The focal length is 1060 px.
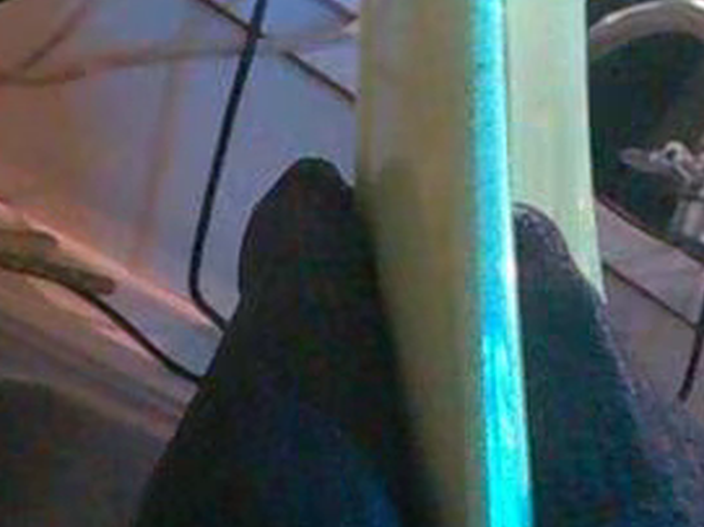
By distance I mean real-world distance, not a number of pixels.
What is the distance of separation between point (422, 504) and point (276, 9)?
0.514 m

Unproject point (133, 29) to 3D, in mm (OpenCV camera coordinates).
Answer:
(-119, -127, 559)

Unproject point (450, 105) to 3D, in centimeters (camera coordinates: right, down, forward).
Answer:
(0.6, -1.0, 6.8)

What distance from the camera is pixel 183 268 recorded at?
618 mm

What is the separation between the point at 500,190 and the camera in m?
0.066

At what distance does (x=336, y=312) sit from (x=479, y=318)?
0.039ft

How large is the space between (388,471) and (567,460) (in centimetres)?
1.1

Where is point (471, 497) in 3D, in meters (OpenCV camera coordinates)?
(0.007, 0.014, 0.062)

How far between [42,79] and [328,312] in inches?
20.70

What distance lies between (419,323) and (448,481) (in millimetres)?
10

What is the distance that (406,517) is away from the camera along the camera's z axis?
0.066 metres

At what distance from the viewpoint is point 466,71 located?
0.217 ft

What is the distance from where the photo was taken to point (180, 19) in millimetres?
561

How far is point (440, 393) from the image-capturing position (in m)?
0.066

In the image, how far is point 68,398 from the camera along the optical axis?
20.03 inches

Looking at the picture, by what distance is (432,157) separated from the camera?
69 mm

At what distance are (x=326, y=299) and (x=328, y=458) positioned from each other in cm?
1.4

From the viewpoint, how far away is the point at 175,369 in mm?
620
